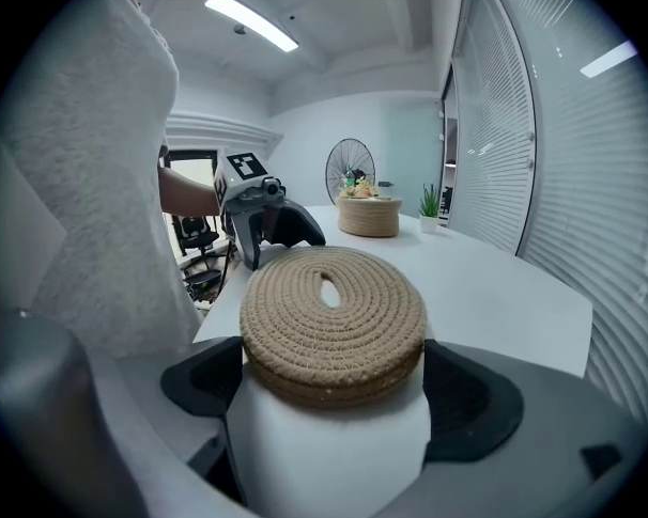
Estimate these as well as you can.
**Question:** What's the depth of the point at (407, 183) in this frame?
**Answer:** Roughly 6.8 ft.

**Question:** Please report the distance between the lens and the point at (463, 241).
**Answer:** The depth is 1.1 ft.

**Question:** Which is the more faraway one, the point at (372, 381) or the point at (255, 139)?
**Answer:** The point at (255, 139) sits farther back.

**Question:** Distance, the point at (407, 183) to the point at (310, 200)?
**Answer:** Around 5.5 ft.

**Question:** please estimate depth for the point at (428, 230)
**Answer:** About 1.3 ft.

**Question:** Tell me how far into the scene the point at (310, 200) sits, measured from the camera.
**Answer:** Its depth is about 9.5 ft.

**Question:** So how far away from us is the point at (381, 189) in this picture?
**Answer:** Somewhere near 7.5 ft.

